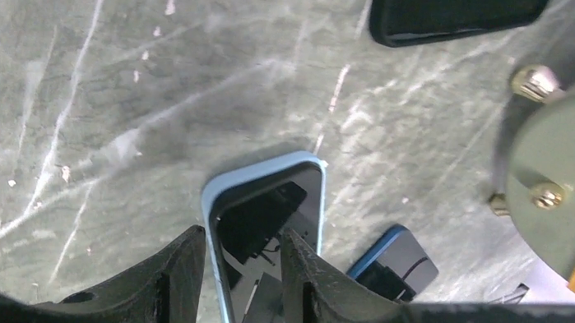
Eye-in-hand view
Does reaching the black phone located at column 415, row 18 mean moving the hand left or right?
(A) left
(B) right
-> B
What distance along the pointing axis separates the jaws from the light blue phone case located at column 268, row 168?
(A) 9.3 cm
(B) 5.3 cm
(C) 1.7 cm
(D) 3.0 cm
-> B
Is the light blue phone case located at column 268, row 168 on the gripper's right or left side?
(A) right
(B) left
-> A
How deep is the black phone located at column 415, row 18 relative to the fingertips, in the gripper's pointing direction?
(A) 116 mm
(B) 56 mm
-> A
